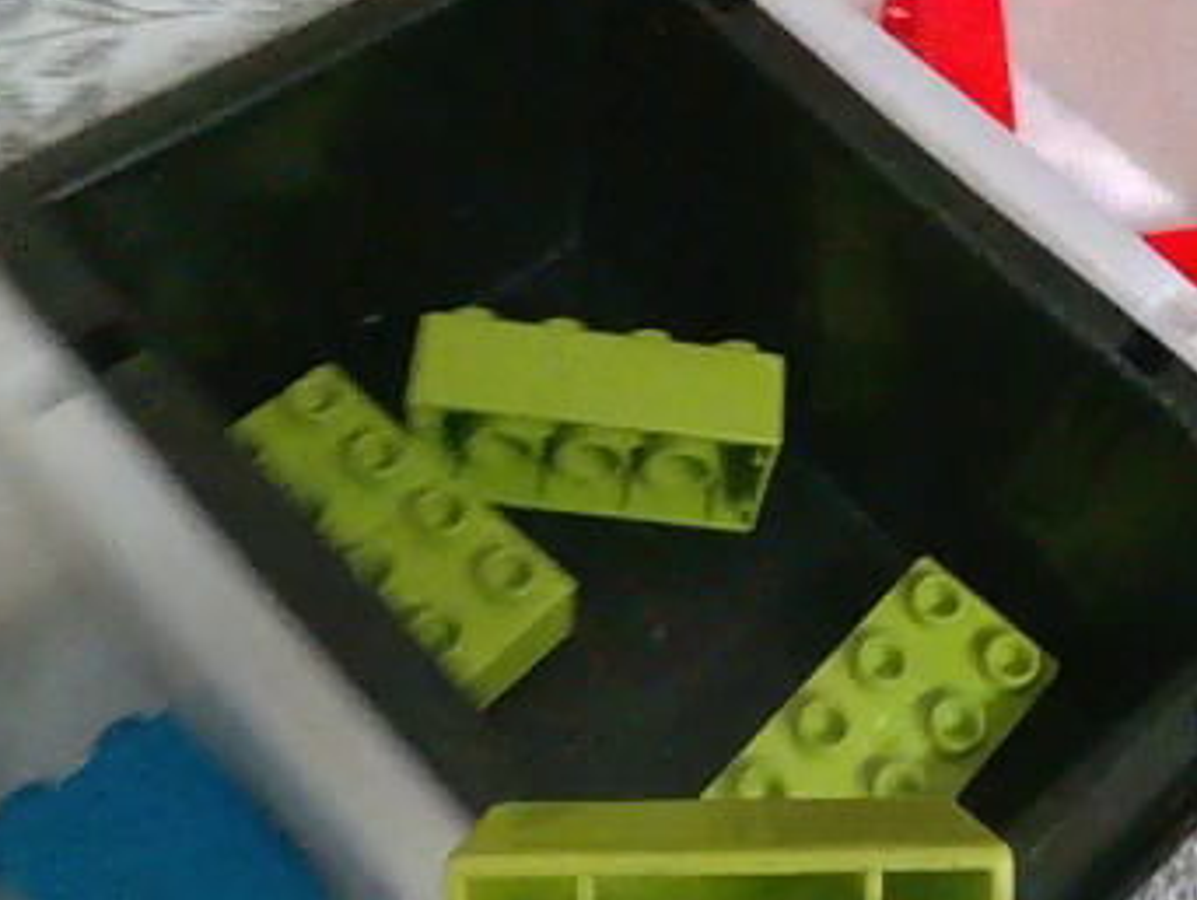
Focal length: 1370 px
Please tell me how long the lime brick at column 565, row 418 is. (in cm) About 6.4 centimeters.
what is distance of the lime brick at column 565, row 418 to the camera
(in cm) About 23.1 centimeters.
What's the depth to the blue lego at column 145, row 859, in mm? About 191 millimeters.
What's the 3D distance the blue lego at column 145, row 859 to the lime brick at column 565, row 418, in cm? About 9.6 centimeters.
